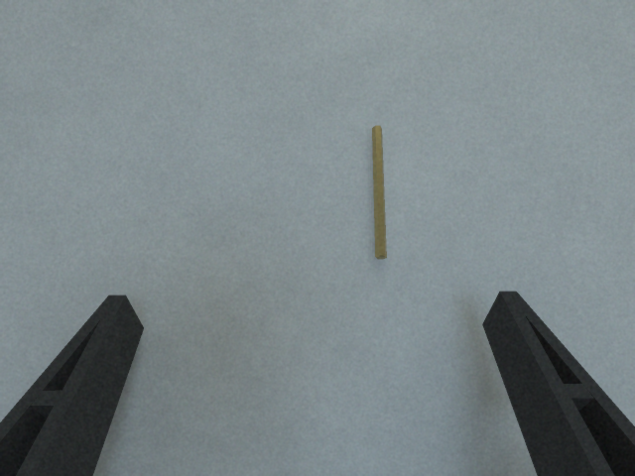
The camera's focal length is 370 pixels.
What is the depth gap between the gripper fingertips and the driver bit at (379, 193), along the approach direction only in metres? Number only.
Answer:
0.044
Which of the point at (519, 279) and the point at (613, 35) is closer to the fingertips of the robot arm?
Answer:
point at (519, 279)
Tell me whether the jaws would still fall short of the point at (286, 8) once pushed 0.28 meters along their axis.
Answer:
No
